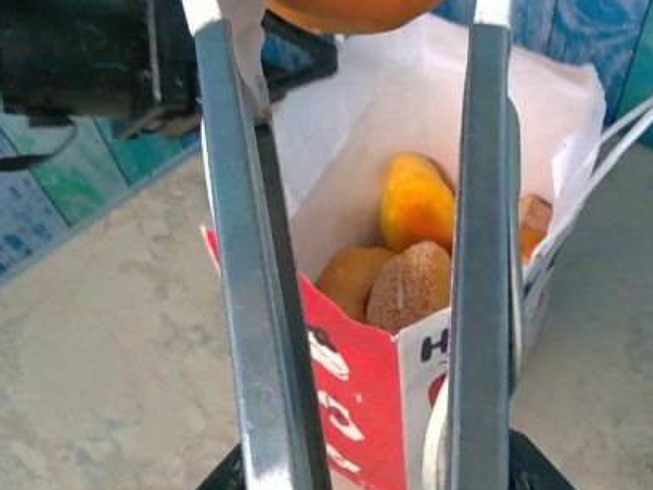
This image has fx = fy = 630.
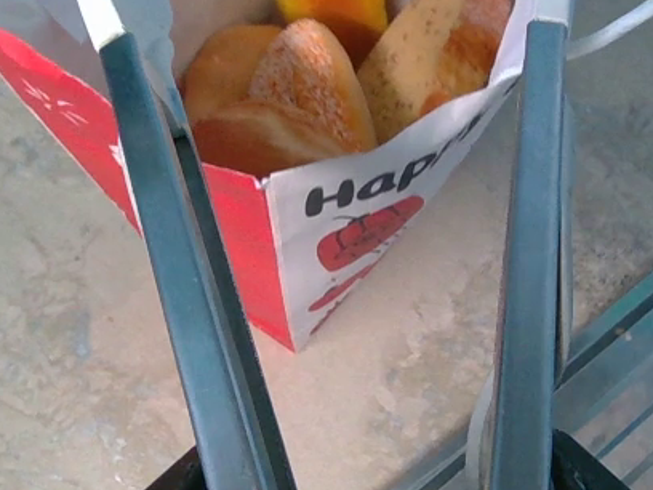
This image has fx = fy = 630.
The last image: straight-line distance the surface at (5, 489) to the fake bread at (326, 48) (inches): 12.4
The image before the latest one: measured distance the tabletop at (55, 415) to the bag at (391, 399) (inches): 14.5
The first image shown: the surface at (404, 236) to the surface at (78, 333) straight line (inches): 12.7
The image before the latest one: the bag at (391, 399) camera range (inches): 11.5
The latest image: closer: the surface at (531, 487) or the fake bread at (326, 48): surface at (531, 487)
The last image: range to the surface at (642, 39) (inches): 18.5
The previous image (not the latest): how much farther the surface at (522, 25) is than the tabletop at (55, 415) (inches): 5.8
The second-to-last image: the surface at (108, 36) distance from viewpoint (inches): 11.0
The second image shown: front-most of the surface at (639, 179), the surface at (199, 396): surface at (199, 396)
